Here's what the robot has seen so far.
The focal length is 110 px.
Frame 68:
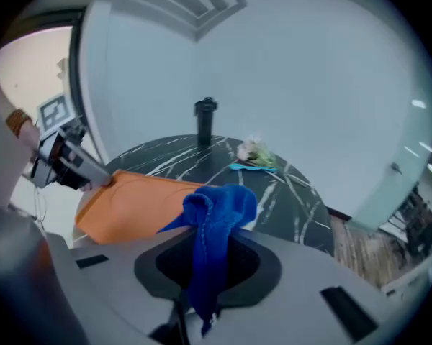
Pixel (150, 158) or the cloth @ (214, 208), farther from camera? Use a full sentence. Given pixel (150, 158) and the cloth @ (214, 208), the farther one from the lens is pixel (150, 158).
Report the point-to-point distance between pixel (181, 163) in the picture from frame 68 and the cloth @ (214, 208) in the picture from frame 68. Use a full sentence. The distance of pixel (181, 163) in the picture from frame 68 from the cloth @ (214, 208) in the picture from frame 68 is about 30.7 cm.
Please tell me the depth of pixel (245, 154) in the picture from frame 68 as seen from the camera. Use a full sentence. The photo places pixel (245, 154) in the picture from frame 68 at a depth of 41.0 cm.
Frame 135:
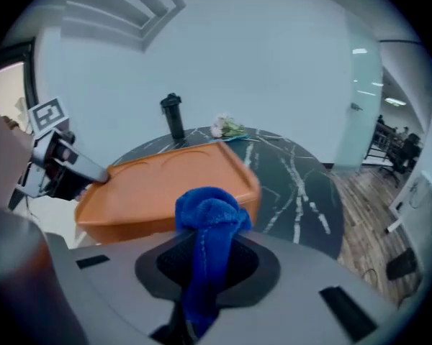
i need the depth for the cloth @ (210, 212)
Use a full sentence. Looking through the camera, the cloth @ (210, 212) is about 9.2 cm away.
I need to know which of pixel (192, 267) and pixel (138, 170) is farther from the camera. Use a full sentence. Of pixel (192, 267) and pixel (138, 170), the one sitting further away is pixel (138, 170).
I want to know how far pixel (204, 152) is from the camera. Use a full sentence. The camera is separated from pixel (204, 152) by 18.7 cm.
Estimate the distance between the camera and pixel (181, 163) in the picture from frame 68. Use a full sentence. The distance from the camera to pixel (181, 163) in the picture from frame 68 is 37.1 cm.
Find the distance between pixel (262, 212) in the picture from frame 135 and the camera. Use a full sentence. Pixel (262, 212) in the picture from frame 135 appears at a camera distance of 16.0 cm.
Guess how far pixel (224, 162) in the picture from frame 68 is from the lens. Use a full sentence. Pixel (224, 162) in the picture from frame 68 sits 40.4 cm from the camera.
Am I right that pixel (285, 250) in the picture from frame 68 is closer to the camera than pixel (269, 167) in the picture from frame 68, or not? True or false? True
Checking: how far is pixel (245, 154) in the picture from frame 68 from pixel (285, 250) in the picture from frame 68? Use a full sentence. The estimated distance from pixel (285, 250) in the picture from frame 68 to pixel (245, 154) in the picture from frame 68 is 38.2 cm.
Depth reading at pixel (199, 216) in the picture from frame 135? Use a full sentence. Pixel (199, 216) in the picture from frame 135 lies at roughly 9.2 cm from the camera.
